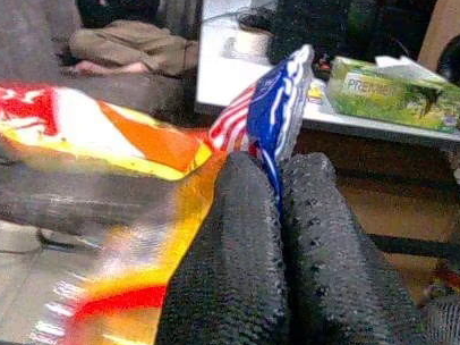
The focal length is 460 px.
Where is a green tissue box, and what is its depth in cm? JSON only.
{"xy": [395, 91], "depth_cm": 70.2}
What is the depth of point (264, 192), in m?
0.07
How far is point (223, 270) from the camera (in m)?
0.06
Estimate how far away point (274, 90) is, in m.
0.11
